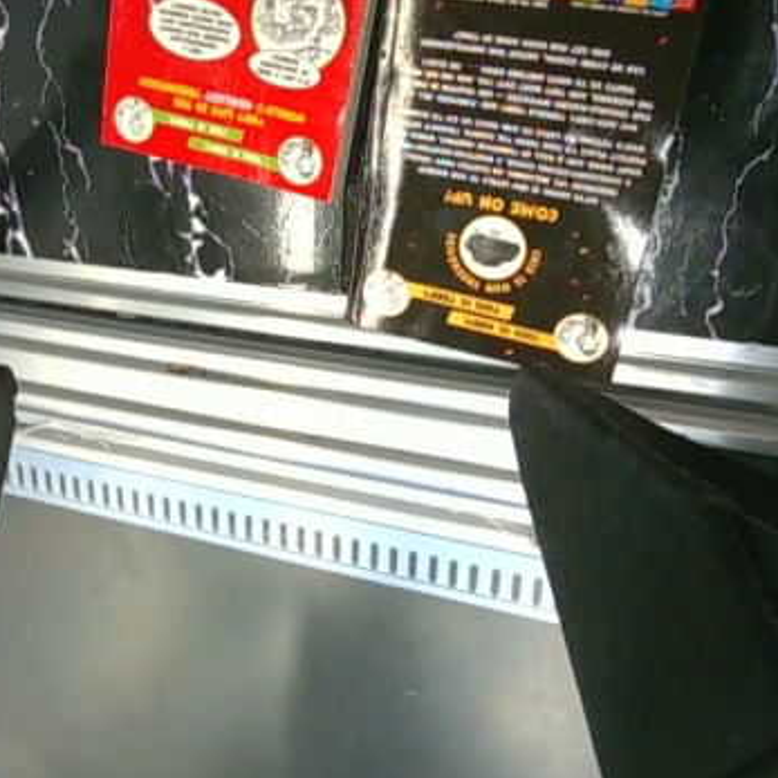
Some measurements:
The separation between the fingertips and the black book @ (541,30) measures 0.269 meters.
